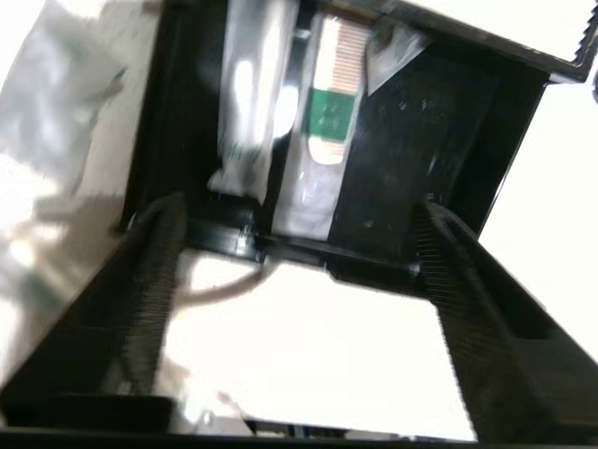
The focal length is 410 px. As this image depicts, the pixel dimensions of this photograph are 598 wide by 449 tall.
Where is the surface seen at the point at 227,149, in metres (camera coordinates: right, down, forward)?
(-0.041, -0.043, 0.230)

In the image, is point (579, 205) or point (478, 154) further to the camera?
point (579, 205)

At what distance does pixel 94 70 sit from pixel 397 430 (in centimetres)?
34.5

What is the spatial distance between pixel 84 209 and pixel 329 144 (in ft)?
0.516

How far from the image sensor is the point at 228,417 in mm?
303

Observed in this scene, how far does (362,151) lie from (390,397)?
0.199 meters

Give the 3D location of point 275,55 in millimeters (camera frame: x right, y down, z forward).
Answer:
(-14, -93, 225)

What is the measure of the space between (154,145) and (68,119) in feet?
0.177

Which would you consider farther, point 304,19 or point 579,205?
point 579,205

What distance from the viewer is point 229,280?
27.5 centimetres

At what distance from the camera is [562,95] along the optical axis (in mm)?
455

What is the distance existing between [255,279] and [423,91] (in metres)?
0.162

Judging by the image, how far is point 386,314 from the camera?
1.006 feet

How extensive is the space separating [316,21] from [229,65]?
5.4cm

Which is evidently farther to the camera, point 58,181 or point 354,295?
point 354,295

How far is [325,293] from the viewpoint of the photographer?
11.49 inches

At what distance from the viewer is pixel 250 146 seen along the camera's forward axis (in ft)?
0.758

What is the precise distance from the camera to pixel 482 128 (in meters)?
0.265

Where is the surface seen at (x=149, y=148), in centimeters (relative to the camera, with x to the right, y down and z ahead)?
(-8.5, -4.4, 22.6)

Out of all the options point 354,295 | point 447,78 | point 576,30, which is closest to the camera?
point 576,30

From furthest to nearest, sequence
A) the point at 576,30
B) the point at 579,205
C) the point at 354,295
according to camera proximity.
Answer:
1. the point at 579,205
2. the point at 354,295
3. the point at 576,30

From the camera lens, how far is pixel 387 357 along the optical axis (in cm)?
31.6

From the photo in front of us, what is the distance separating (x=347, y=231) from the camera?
27.2 centimetres
